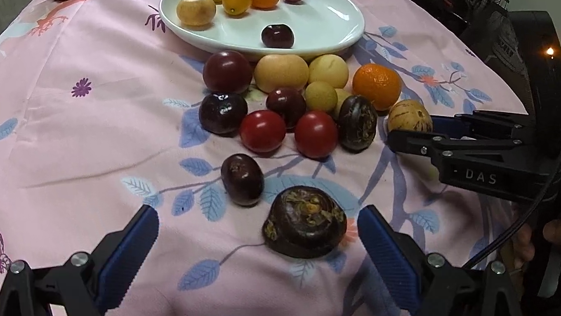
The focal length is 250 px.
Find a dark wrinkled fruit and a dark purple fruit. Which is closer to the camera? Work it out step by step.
Dark wrinkled fruit: pixel (306, 224), depth ≈ 12.9 cm
Dark purple fruit: pixel (223, 112), depth ≈ 17.8 cm
Depths: 12.9 < 17.8
Answer: dark wrinkled fruit
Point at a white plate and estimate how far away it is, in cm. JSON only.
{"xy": [326, 22], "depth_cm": 31.1}
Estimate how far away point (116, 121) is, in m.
0.19
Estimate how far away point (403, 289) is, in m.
0.06
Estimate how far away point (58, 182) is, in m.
0.15
